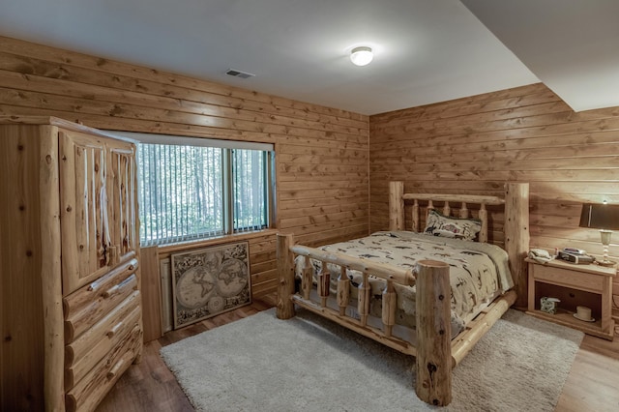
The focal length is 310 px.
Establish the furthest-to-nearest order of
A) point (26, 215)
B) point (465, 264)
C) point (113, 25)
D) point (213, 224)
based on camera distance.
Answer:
point (213, 224) > point (465, 264) > point (113, 25) > point (26, 215)

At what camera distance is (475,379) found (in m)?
2.09

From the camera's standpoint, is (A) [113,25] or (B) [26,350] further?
(A) [113,25]

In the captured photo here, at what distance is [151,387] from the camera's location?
2100 mm

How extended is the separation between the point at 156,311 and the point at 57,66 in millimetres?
2131

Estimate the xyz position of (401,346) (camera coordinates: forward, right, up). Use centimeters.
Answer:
(212, 64, -98)

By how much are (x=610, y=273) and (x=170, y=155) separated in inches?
161

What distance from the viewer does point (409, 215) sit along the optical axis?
442 centimetres

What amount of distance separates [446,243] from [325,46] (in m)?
2.40

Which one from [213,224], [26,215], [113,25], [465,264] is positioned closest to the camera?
[26,215]

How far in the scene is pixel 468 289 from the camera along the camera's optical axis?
7.77 ft

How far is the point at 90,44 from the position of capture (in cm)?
229

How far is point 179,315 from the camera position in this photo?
2961 millimetres

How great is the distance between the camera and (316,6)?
1.77 m

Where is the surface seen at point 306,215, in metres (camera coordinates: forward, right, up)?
(4.11, -0.05, -0.12)

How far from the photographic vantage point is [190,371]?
223cm

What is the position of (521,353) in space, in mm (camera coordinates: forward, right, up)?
(2398, 1668, -1159)

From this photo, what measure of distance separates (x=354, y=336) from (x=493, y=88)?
3.03 metres

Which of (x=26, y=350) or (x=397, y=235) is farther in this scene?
(x=397, y=235)

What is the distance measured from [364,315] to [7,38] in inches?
127

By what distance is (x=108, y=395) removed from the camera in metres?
2.03

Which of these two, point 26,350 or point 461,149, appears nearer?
point 26,350

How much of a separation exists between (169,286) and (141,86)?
1864 mm
